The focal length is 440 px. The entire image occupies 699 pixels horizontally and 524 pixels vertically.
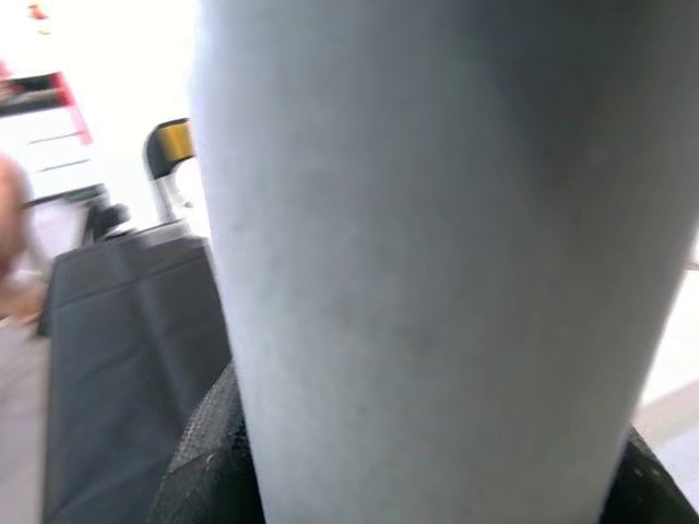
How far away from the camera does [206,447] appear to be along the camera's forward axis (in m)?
0.061

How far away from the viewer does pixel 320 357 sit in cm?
5.2

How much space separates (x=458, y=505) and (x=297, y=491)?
0.022 m

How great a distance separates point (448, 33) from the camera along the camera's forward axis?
38mm

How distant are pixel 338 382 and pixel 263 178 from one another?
2.6cm

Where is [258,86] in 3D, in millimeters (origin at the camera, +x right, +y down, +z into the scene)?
(-10, -18, 45)

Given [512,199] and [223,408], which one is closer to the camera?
[512,199]

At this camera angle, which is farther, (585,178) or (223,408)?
(223,408)

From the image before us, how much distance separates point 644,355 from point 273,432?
5.0cm

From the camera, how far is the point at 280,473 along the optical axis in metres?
0.061

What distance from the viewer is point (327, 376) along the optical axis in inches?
2.08

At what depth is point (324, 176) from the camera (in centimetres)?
4.5

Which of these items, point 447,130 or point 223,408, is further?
point 223,408

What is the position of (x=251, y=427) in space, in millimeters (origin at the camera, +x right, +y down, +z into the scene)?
(-14, 25, 62)

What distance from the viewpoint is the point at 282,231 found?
1.94 inches

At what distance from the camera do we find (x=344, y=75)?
0.041 metres

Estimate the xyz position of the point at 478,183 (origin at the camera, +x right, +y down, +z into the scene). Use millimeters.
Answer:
(12, -7, 42)

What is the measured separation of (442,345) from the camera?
0.159 feet

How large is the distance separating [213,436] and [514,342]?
0.145 ft

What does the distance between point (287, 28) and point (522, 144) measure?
2.5cm

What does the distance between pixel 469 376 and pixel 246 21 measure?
4.5 centimetres
